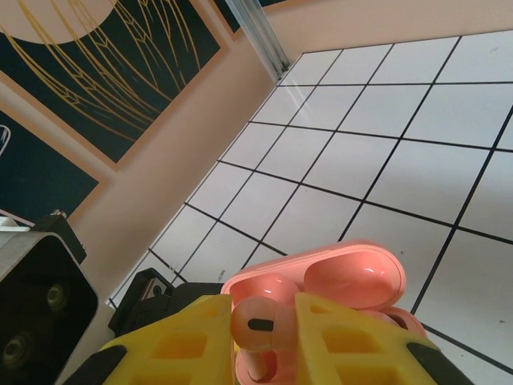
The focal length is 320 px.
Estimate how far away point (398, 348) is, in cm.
6.0
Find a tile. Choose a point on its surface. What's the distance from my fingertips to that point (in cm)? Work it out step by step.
Where the fingertips would meet: pixel (263, 312), depth ≈ 9.3 cm
Tile: pixel (426, 180), depth ≈ 34.8 cm
Forward = object depth - fingertip depth = 34.8 - 9.3 = 25.5 cm
Right of the fingertips ≈ 18.7 cm
Down from the fingertips ≈ -5.2 cm
Distance = √(forward² + right² + down²) = √(25.5² + 18.7² + (-5.2)²) = 32.0 cm
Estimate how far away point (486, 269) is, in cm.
26.9
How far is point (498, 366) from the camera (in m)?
0.230
